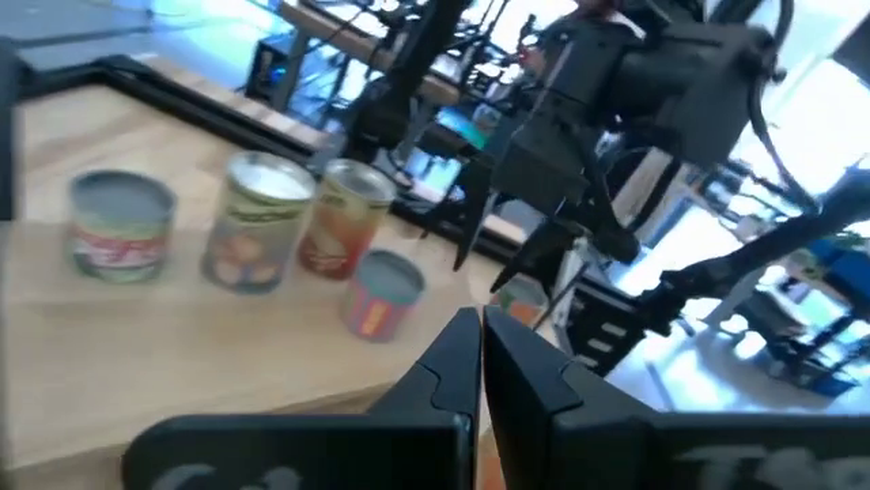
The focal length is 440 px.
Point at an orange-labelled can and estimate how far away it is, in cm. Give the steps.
Location: (358, 191)
Edges: (315, 273), (368, 167)
Size in pixels = √((368 - 315)² + (273 - 167)²) = 119 px
Real size ≈ 11.4 cm
Depth = focal length · real size / size in pixels = 440 · 11.4 / 119 = 42.2 cm
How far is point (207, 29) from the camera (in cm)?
360.6
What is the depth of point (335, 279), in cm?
43.5
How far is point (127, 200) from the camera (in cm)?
31.2
